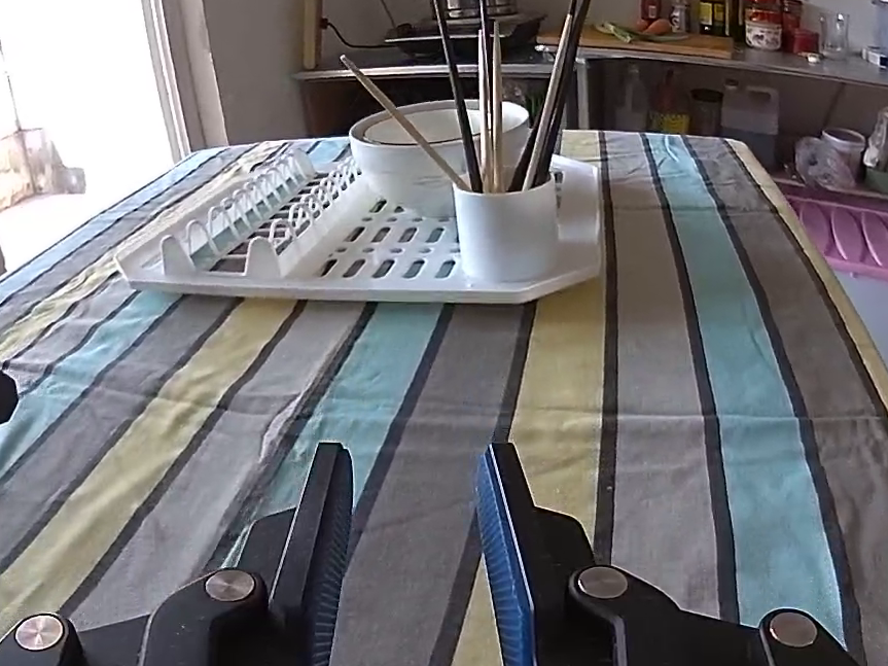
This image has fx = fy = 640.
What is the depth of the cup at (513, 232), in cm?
41.0
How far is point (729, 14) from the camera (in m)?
1.384
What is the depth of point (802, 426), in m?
0.269
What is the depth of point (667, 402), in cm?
30.4
